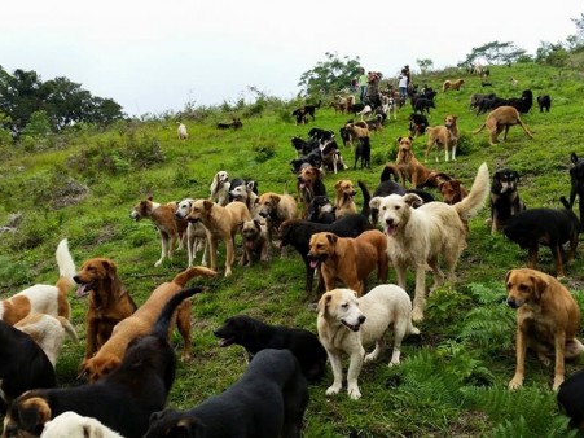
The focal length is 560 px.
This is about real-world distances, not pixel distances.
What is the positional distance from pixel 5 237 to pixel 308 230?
11385 mm

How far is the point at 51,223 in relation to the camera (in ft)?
54.3

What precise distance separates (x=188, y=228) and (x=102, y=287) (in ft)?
12.5

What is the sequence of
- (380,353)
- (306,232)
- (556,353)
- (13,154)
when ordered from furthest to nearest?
1. (13,154)
2. (306,232)
3. (380,353)
4. (556,353)

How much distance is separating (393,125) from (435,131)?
8.77m

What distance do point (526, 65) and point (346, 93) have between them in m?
14.8

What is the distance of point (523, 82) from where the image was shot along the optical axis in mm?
32516

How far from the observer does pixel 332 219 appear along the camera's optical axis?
35.7 feet

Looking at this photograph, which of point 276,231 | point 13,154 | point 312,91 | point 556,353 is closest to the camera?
point 556,353

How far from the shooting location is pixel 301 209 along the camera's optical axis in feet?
43.8

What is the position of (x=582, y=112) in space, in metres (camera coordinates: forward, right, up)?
(22.04, 11.69, 4.31)

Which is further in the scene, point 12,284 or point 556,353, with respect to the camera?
point 12,284

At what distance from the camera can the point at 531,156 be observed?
603 inches

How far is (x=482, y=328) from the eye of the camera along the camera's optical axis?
6.45 m

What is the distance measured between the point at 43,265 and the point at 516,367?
11332 mm

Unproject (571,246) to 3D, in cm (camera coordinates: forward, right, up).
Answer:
(847, 433, -43)

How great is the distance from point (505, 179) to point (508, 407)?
18.9 feet

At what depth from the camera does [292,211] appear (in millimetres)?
11578

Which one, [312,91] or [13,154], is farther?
[312,91]

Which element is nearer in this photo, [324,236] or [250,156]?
[324,236]

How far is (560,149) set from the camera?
15683mm

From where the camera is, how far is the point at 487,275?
8.59 m

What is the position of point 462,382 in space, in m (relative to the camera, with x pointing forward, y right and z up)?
(5.68, 1.76, -1.68)
